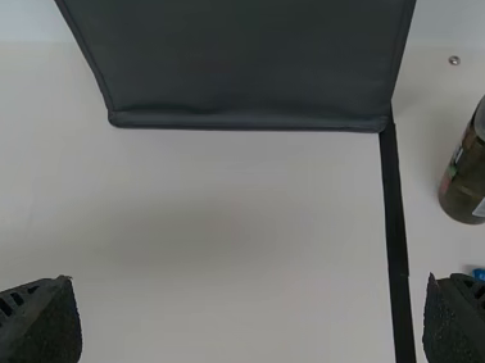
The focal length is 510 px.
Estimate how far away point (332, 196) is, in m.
0.509
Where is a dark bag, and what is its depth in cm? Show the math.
Position in the image: (198, 39)
Opposite edges: (77, 41), (404, 41)
Size in pixels = 404 - 77 = 327 px
True size ~ 29.0 cm
Distance = focal length * true size / size in pixels = 510 * 29.0 / 327 = 45.2 cm
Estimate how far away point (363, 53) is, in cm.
45.5
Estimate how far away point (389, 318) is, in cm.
45.6
